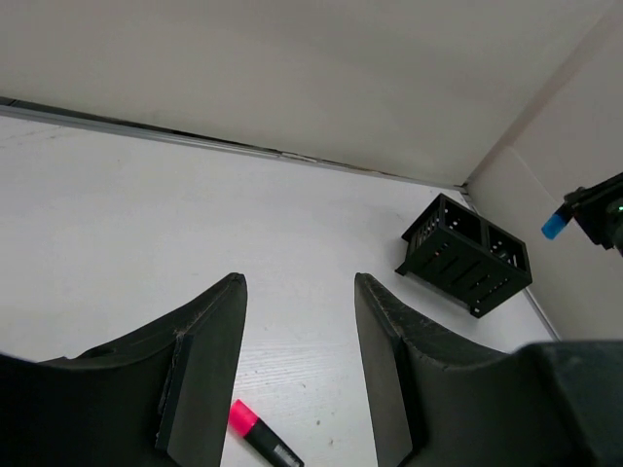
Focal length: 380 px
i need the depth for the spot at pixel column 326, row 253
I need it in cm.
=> Roughly 65.1 centimeters from the viewpoint.
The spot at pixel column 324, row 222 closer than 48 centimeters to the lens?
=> No.
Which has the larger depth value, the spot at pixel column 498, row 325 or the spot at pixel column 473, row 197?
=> Probably the spot at pixel column 473, row 197.
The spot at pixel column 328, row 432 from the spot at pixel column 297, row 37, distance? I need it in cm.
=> I'd say 58.9 centimeters.
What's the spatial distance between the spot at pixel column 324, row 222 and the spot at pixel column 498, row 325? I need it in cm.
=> ~38.8 centimeters
